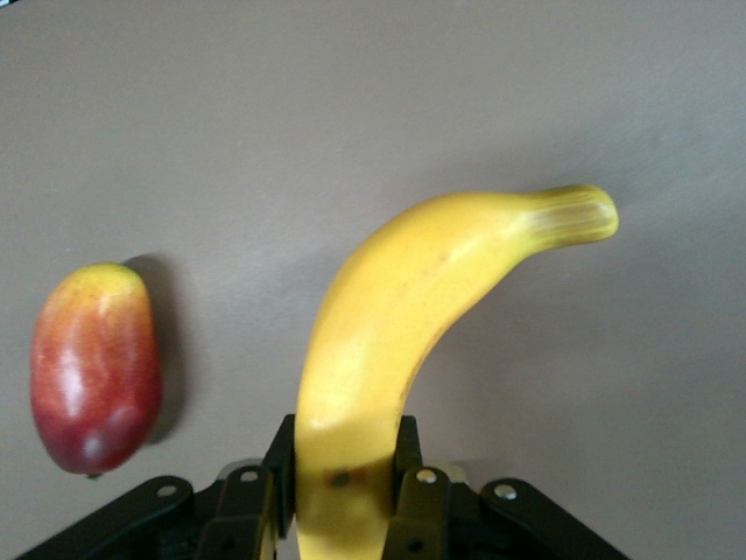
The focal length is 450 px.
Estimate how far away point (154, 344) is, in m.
0.260
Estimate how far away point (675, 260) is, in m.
0.239
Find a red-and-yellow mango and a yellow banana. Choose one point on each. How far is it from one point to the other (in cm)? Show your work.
Red-and-yellow mango: at (94, 369), depth: about 23.2 cm
Yellow banana: at (396, 315), depth: about 12.2 cm
Gap in the image plane: about 15.5 cm
Depth gap = 23.2 - 12.2 = 11.0 cm
Distance = sqrt(gap in the image plane^2 + depth gap^2) = sqrt(15.5^2 + 11.0^2) = 19.0 cm
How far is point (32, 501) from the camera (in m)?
0.304
